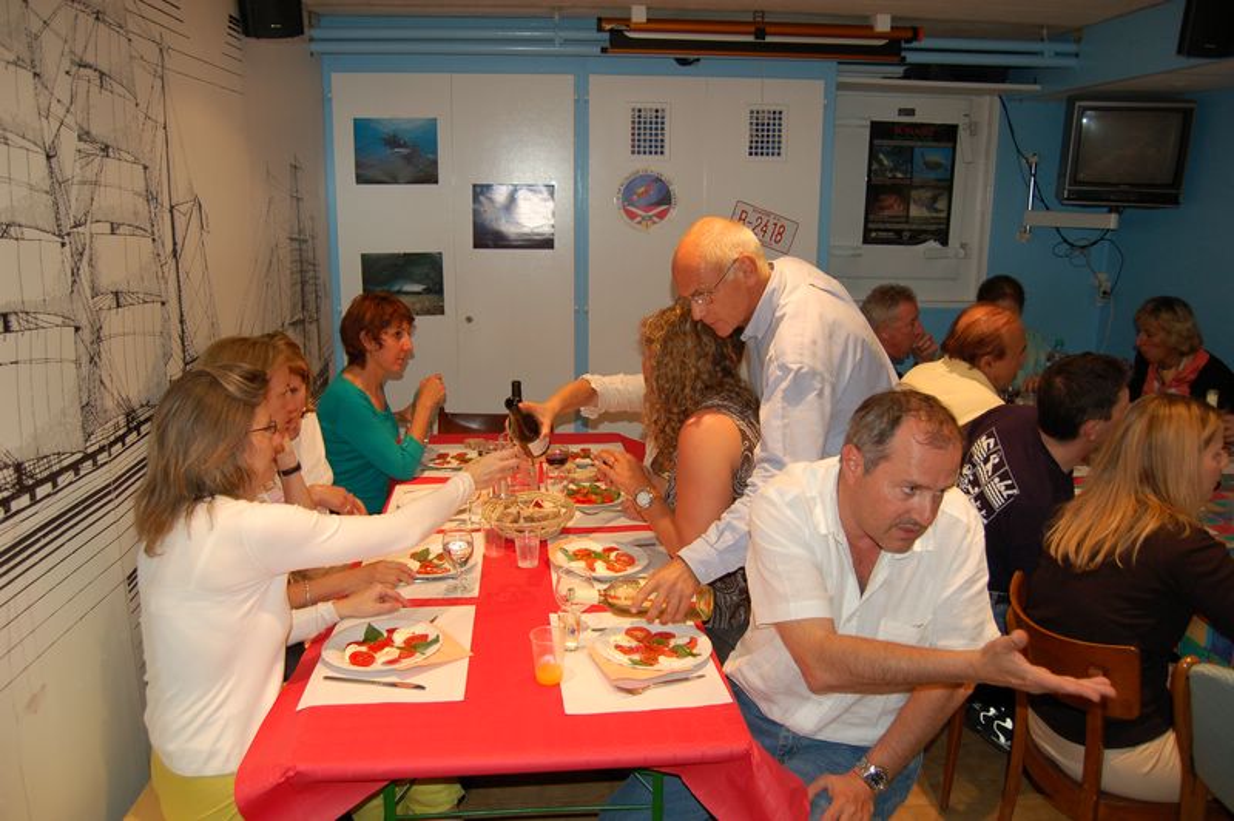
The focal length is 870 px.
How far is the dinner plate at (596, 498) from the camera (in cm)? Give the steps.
Edges: (565, 495), (620, 495)
True size ≈ 19.2 cm
Size in the image = 620 − 565 = 55 px
Depth = focal length × true size ÷ size in the image = 870 × 19.2 ÷ 55 = 303.7 cm
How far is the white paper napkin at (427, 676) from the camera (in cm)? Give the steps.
Edges: (297, 707), (475, 608)
True size ≈ 42.4 cm
Size in the image = √((475 − 297)² + (707 − 608)²) = 204 px
Depth = focal length × true size ÷ size in the image = 870 × 42.4 ÷ 204 = 180.8 cm
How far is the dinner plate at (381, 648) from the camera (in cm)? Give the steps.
Edges: (323, 651), (442, 640)
True size ≈ 27.0 cm
Size in the image = √((442 − 323)² + (651 − 640)²) = 120 px
Depth = focal length × true size ÷ size in the image = 870 × 27.0 ÷ 120 = 195.8 cm
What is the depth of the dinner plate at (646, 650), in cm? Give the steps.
Edges: (595, 646), (712, 648)
True size ≈ 26.4 cm
Size in the image = √((712 − 595)² + (648 − 646)²) = 117 px
Depth = focal length × true size ÷ size in the image = 870 × 26.4 ÷ 117 = 196.3 cm
